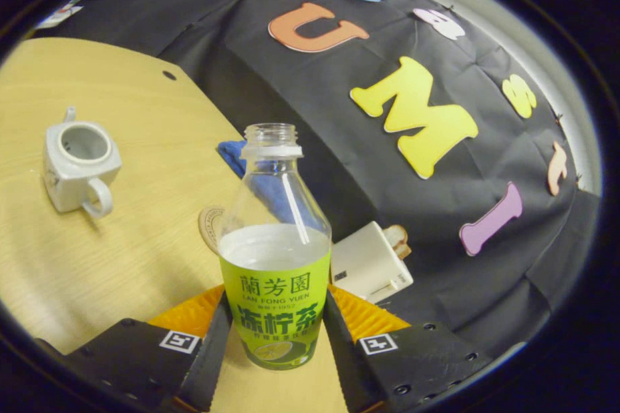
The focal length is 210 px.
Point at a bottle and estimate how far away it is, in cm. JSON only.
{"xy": [274, 245], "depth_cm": 9.4}
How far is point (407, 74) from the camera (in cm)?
50.5
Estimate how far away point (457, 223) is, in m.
0.49
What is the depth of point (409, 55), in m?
0.49
